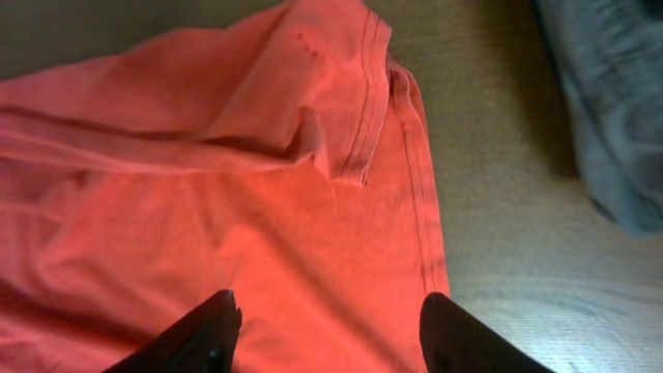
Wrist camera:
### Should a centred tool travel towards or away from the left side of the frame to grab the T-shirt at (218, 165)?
towards

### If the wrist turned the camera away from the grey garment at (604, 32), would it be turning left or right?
left

